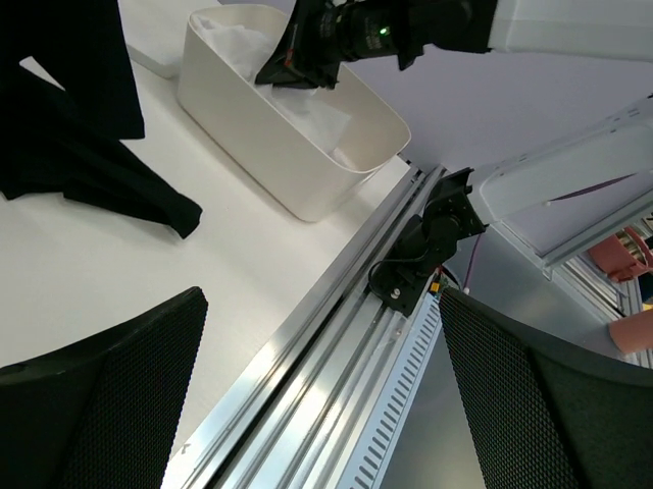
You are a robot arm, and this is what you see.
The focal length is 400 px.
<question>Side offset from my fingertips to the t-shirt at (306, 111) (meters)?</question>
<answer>Should be 0.029 meters left.</answer>
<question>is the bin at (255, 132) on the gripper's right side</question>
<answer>No.</answer>
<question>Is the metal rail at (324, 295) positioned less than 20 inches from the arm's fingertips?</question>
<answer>Yes.</answer>
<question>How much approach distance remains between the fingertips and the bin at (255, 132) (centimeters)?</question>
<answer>33.1 centimeters.</answer>
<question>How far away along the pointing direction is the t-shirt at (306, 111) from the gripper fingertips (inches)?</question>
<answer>Looks like 15.6 inches.</answer>
